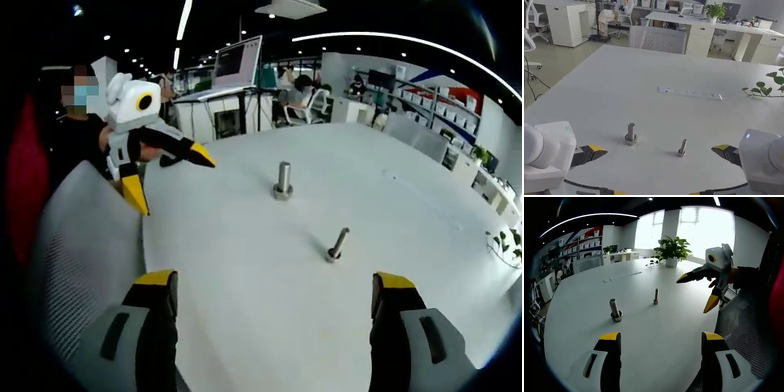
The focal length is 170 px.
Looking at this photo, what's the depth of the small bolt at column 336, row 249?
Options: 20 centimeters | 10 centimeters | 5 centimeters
20 centimeters
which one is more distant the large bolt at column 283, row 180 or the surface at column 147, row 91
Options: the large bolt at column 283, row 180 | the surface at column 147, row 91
the large bolt at column 283, row 180
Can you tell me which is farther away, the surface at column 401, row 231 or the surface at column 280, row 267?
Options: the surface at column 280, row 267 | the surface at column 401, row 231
the surface at column 401, row 231
